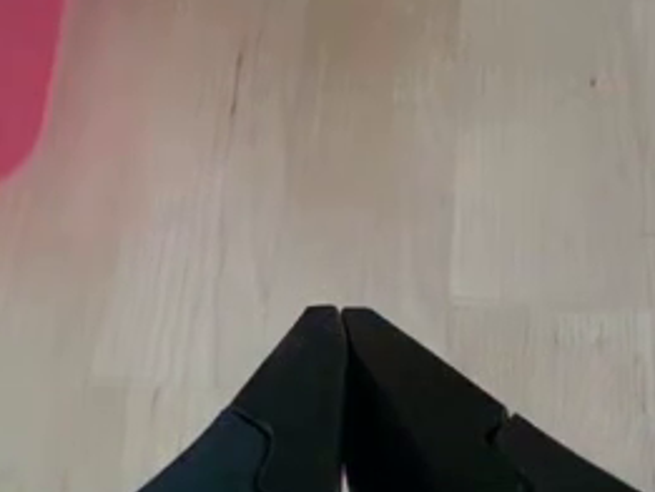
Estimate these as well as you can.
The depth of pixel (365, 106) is 0.238 m.
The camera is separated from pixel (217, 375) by 0.211 m.
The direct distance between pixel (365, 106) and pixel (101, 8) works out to 0.102 m.
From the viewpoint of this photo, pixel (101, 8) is 0.269 m away.
